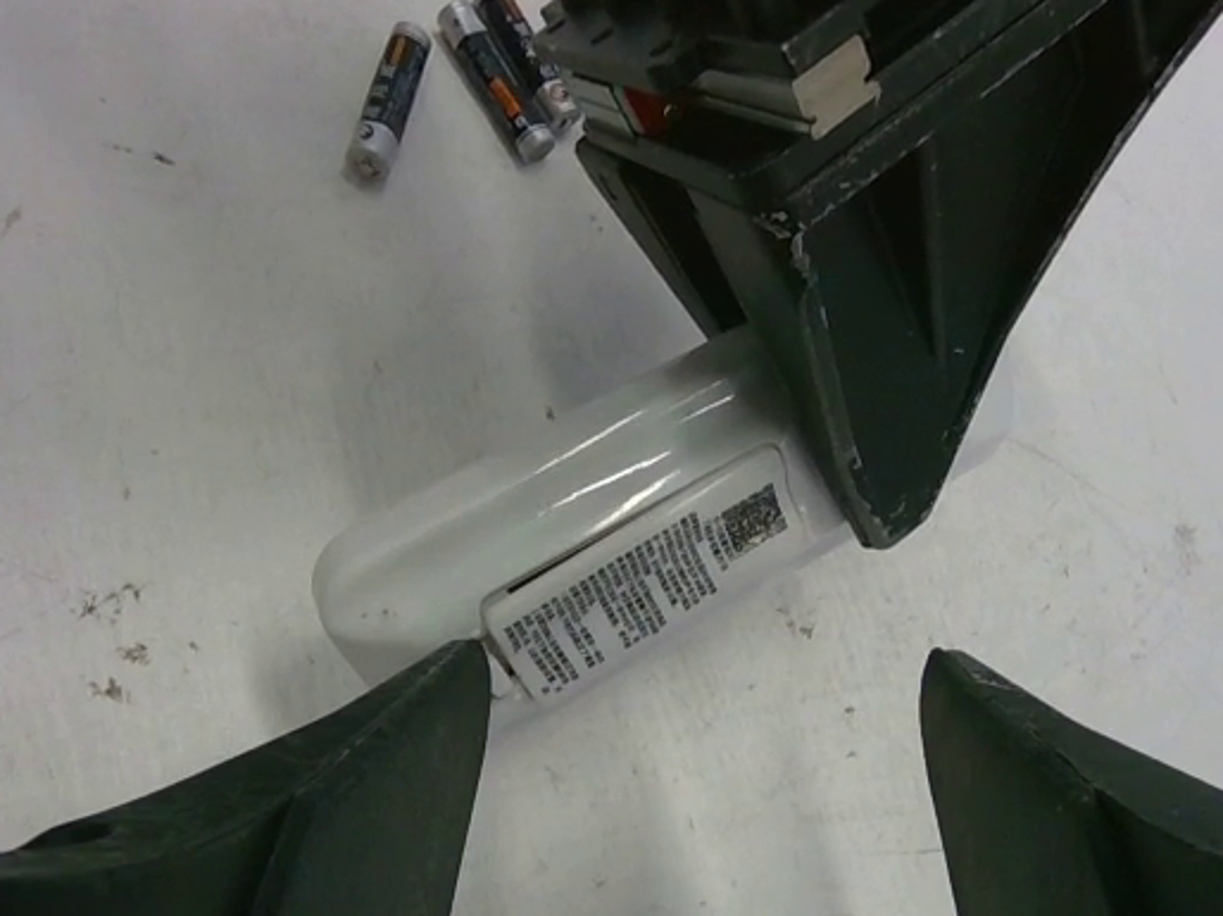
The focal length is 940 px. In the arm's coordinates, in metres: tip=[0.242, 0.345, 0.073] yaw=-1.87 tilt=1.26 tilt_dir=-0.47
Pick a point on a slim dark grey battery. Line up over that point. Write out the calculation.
Slim dark grey battery: at (398, 77)
Going straight down, the gripper lands at: (557, 733)
Error right in the picture ≈ -0.055 m
Error up in the picture ≈ 0.151 m
Picture right, in the arm's axes = (cos(yaw), sin(yaw)) = (cos(-1.87), sin(-1.87)) = (-0.295, -0.956)
Picture up, in the arm's axes = (-sin(yaw), cos(yaw)) = (0.956, -0.295)
Move = error right * picture right + error up * picture up = -0.055 * (-0.295, -0.956) + 0.151 * (0.956, -0.295) = (0.161, 0.008) m
Target = tip + move = (0.242, 0.345) + (0.161, 0.008) = (0.403, 0.353) m
Distance to move = sqrt(0.161^2 + 0.008^2) = 0.161 m
Already lined up (within 0.02 m)? 0.161 >= 0.02, so no
